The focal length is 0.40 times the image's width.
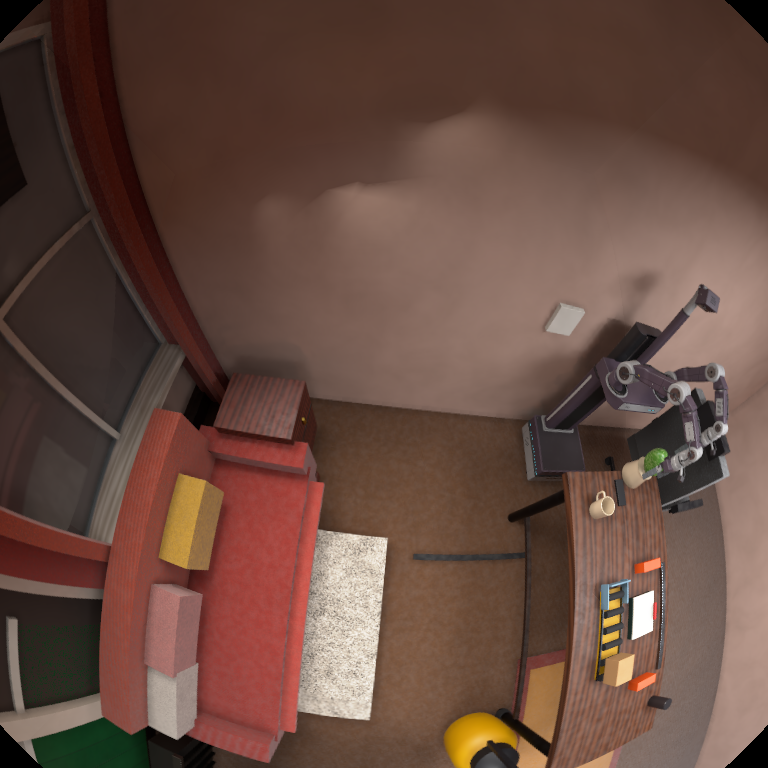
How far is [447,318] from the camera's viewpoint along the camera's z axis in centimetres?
148.6

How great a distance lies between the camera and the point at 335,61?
0.562 m

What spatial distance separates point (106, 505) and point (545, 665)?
9.104 feet

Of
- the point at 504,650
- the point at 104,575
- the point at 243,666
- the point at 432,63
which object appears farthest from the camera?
the point at 504,650

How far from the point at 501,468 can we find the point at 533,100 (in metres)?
2.124

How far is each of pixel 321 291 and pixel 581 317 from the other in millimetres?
1295

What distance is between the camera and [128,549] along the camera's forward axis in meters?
0.838

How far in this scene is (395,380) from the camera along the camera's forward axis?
6.503 ft

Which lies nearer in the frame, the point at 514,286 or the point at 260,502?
the point at 514,286

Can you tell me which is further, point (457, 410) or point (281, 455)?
point (457, 410)

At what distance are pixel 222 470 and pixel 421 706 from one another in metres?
1.897

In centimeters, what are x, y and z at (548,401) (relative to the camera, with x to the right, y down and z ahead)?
(119.7, 12.7, 203.4)

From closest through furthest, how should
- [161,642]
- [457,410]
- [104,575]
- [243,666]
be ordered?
[161,642]
[104,575]
[243,666]
[457,410]

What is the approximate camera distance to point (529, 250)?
3.599 feet

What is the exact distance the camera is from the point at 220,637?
102.8cm

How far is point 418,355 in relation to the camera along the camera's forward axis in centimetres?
175.0

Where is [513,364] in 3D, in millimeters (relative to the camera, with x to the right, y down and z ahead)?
(770, -116, 1730)

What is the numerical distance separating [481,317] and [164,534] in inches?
71.66

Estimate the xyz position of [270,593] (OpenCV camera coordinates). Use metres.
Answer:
(-0.558, 1.029, 1.208)

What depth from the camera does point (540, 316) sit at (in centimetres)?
139.0

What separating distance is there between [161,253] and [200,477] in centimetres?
117.1

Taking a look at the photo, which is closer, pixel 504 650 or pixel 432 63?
pixel 432 63

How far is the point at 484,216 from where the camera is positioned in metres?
1.007
